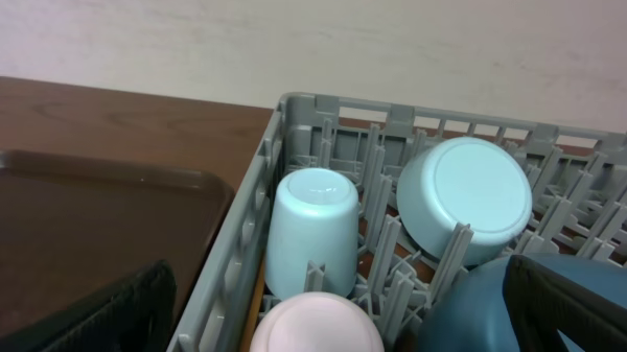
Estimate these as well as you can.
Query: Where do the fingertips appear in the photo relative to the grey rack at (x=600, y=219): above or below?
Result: below
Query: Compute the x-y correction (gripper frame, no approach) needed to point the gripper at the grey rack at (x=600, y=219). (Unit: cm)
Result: 30.6 centimeters right / 14.8 centimeters down
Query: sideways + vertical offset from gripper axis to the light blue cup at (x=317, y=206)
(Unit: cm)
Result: 1.0 centimeters left / 4.6 centimeters down
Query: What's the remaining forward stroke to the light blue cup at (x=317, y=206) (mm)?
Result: 116 millimeters
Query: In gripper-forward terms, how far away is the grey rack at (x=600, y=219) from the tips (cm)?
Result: 25.2 centimeters
